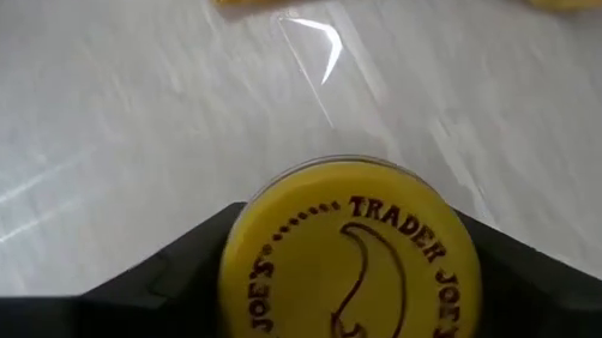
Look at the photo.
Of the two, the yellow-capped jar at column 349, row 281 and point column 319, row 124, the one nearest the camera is the yellow-capped jar at column 349, row 281.
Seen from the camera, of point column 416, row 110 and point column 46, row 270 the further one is point column 46, row 270.
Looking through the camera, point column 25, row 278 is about 199 millimetres away.
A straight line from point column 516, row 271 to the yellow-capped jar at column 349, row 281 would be 29 millimetres long.
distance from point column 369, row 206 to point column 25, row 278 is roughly 208 millimetres
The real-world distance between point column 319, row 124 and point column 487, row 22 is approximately 86 millimetres.
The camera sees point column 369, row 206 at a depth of 66 millimetres.
